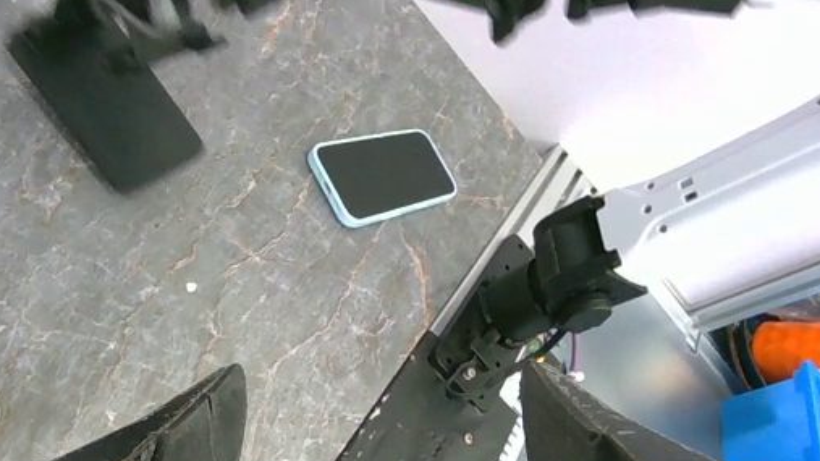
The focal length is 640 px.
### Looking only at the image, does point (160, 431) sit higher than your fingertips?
no

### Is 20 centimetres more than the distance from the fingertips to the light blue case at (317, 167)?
no

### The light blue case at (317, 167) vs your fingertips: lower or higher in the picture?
higher

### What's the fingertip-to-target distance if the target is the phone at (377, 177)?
42 centimetres

